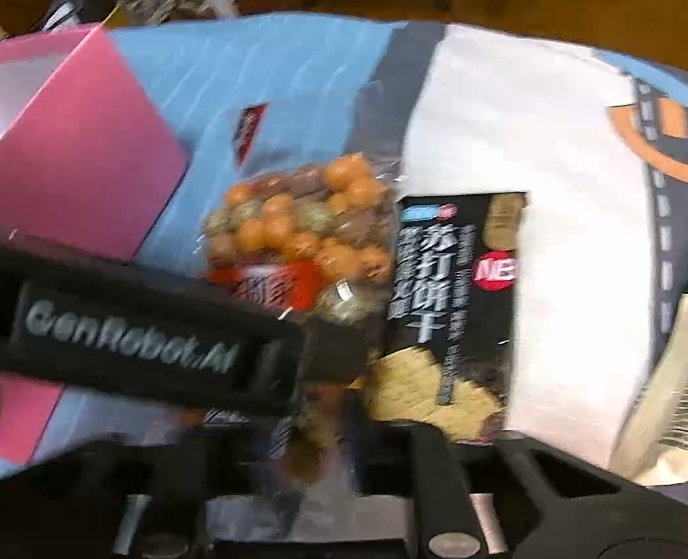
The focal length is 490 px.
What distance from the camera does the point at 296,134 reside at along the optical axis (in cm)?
27.5

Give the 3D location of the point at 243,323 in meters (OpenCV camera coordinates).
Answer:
(-0.019, 0.008, 0.090)

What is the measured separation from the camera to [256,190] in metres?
0.223

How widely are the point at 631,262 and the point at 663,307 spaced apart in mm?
25

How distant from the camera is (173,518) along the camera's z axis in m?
0.061

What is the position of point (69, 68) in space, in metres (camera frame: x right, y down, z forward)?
(-0.123, -0.098, 0.186)

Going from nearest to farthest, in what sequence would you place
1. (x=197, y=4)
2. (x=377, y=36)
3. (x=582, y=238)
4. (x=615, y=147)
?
(x=582, y=238) < (x=615, y=147) < (x=377, y=36) < (x=197, y=4)

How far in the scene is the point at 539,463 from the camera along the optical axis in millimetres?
83

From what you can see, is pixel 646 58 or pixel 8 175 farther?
pixel 646 58

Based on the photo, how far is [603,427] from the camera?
0.162 meters

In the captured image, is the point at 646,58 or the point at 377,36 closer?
the point at 377,36

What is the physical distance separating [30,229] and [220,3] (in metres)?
0.820

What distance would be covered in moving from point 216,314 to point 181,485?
0.031 metres

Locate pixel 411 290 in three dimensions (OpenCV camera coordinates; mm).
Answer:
(28, 4, 200)

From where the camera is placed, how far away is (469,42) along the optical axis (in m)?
0.293

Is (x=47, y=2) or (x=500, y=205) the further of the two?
(x=47, y=2)

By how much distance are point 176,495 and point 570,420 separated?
0.151m

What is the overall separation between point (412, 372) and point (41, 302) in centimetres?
14.1

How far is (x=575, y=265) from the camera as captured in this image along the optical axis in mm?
197

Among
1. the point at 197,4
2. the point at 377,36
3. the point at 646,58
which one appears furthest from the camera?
the point at 197,4

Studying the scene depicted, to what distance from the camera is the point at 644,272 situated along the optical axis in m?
0.187

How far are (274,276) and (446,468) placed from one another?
0.411 ft

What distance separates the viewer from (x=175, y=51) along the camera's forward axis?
360mm
